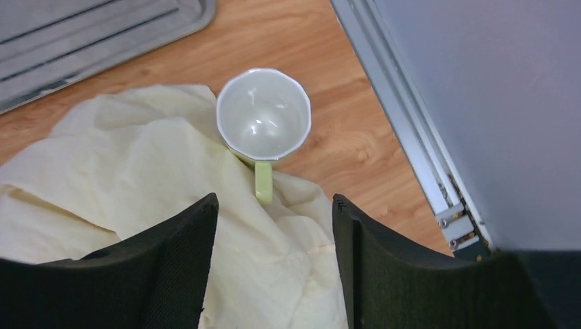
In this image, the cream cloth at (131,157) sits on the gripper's left.
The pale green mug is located 8.2 in from the end effector's fingertips.
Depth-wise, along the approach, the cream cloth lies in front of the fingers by 3.6 in.
